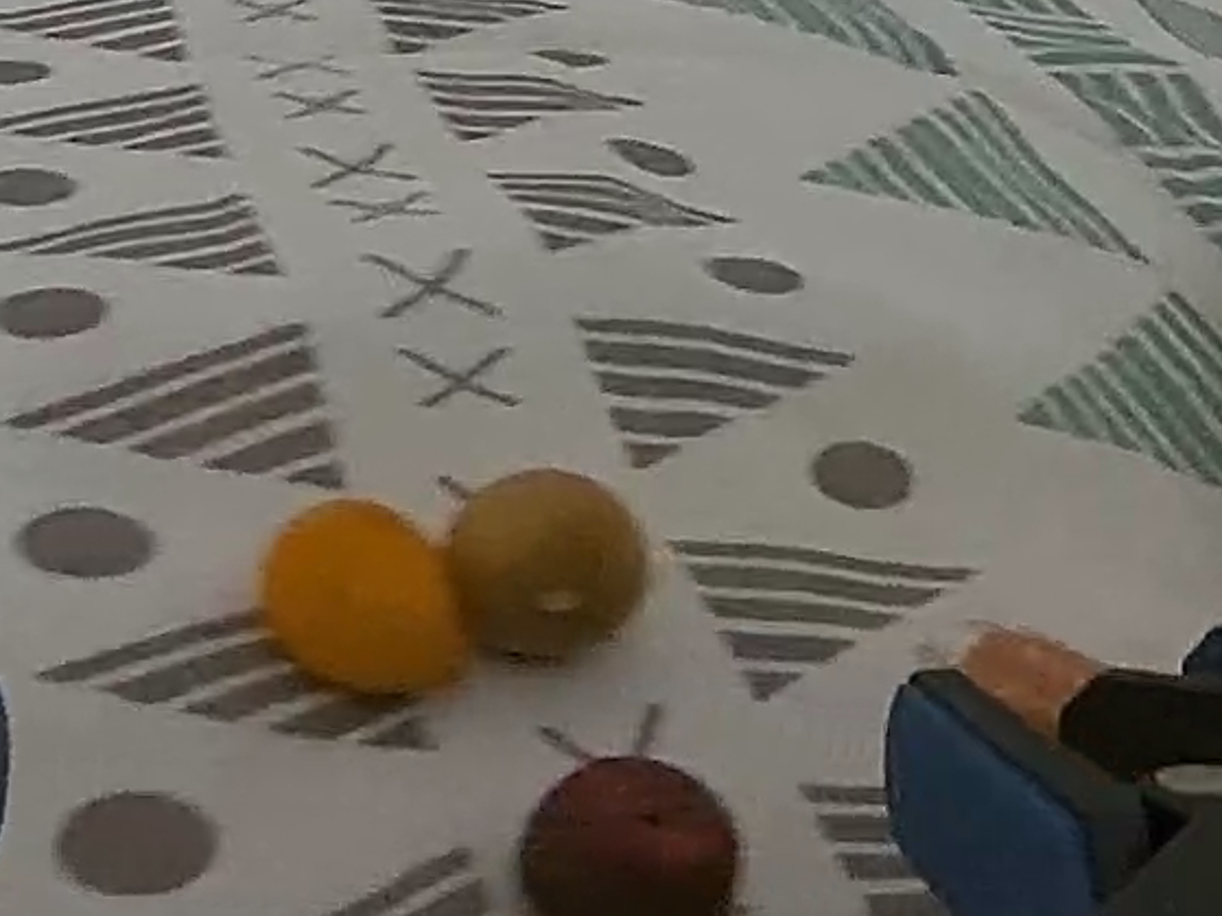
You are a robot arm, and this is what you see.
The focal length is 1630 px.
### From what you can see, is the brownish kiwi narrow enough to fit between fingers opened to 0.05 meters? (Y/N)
Y

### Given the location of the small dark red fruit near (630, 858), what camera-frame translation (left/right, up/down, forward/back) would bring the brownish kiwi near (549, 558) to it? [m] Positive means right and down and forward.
+0.007, +0.029, -0.035

